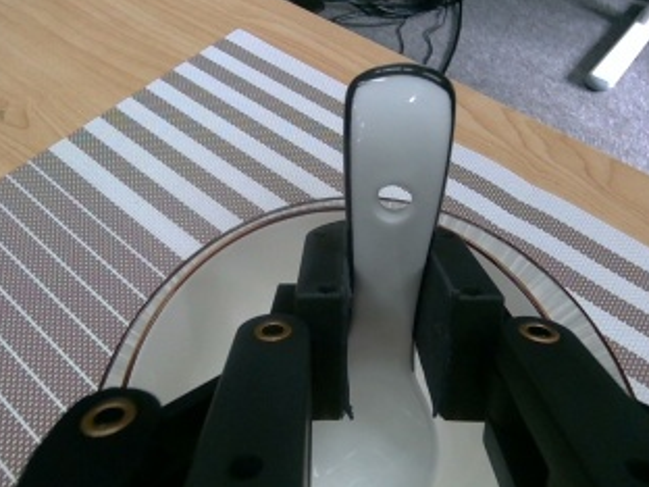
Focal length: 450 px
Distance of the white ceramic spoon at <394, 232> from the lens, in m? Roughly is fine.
0.09

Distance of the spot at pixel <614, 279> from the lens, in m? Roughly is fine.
0.21

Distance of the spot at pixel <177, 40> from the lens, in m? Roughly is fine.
0.31

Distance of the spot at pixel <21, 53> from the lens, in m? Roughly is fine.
0.30

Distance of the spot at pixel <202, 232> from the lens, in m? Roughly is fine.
0.23

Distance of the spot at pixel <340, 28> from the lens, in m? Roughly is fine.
0.32

